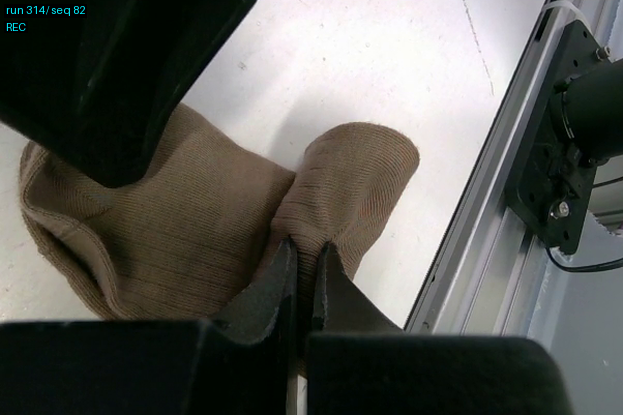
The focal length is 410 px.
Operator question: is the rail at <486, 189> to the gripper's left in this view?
no
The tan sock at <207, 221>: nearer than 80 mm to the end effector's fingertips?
yes
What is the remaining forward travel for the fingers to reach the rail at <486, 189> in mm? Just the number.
85
